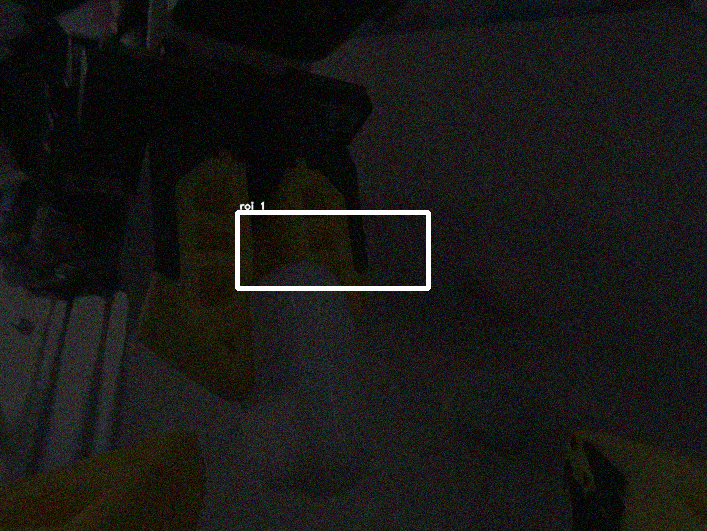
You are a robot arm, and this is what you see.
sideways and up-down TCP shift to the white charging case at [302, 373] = 1.9 cm left and 0.0 cm up.
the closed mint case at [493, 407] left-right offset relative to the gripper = 6.9 cm right.
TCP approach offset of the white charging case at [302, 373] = 2.6 cm.
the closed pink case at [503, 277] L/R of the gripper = Right.
